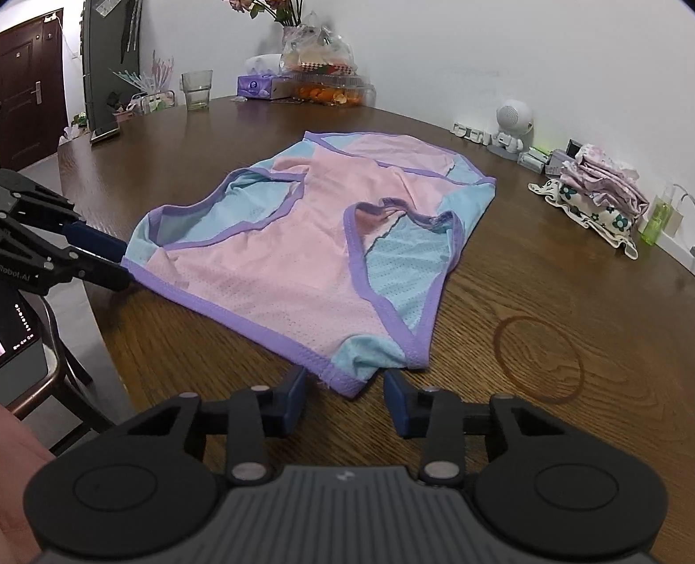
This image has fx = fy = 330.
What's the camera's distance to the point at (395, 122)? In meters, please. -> 0.708 m
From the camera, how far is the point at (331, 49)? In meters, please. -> 0.797 m
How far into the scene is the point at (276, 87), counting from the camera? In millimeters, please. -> 801 mm
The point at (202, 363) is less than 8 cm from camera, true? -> no
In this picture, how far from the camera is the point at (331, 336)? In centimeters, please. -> 18.7 cm
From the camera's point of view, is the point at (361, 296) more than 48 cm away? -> no
